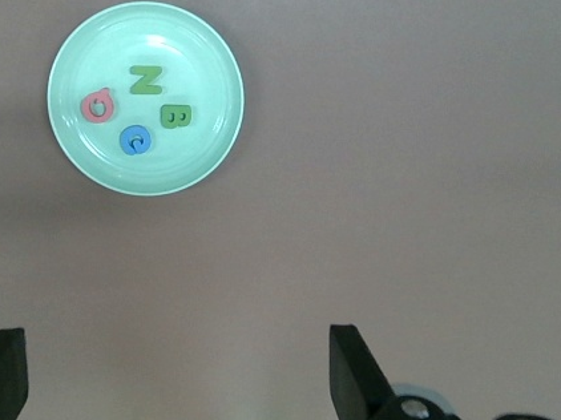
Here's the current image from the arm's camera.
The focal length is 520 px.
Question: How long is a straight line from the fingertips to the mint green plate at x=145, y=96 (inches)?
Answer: 15.7 inches.

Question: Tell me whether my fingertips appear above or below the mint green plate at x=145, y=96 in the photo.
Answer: Below.

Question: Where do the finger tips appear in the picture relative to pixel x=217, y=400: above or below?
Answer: Above.

